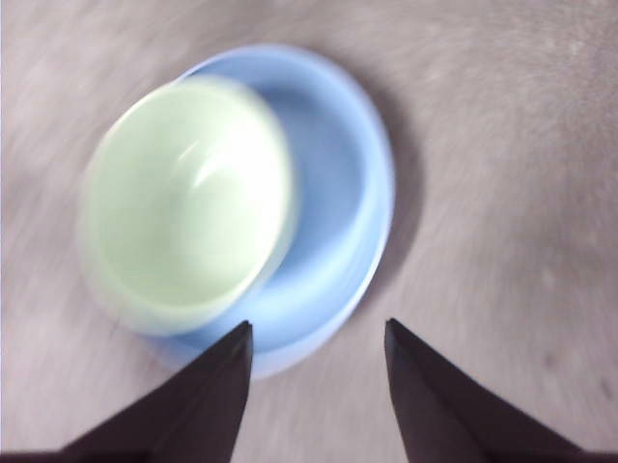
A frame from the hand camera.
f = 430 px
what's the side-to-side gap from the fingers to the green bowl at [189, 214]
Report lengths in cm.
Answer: 8.7 centimetres to the left.
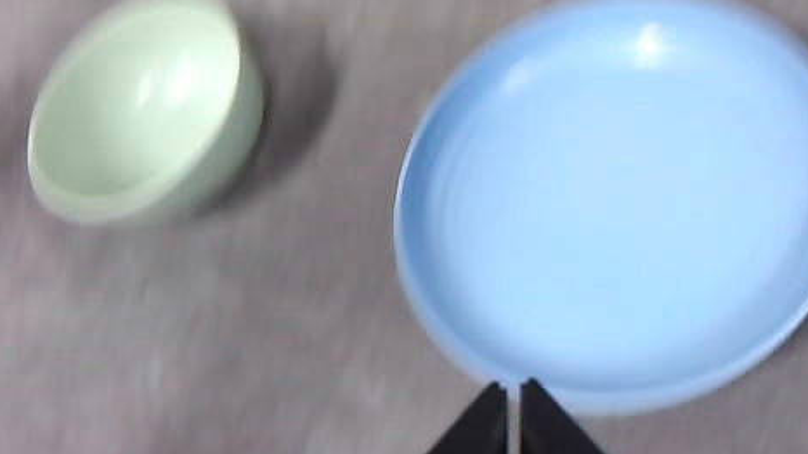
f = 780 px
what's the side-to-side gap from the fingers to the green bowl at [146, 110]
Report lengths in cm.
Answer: 21.9 centimetres to the left.
